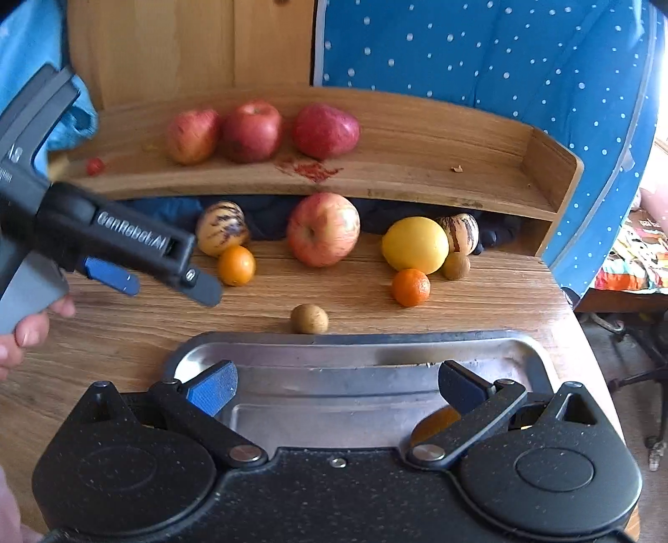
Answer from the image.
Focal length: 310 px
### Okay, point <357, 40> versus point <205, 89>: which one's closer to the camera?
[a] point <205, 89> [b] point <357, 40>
[b] point <357, 40>

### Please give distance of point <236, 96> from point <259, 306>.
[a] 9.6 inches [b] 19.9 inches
[a] 9.6 inches

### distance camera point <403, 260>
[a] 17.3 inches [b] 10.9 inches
[b] 10.9 inches

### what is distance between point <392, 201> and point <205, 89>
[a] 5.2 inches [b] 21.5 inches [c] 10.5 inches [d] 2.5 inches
[c] 10.5 inches

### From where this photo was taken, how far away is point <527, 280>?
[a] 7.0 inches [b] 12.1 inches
[b] 12.1 inches

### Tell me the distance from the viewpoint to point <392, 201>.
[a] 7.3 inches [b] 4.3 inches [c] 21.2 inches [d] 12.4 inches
[d] 12.4 inches

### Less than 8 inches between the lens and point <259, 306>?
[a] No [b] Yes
[a] No

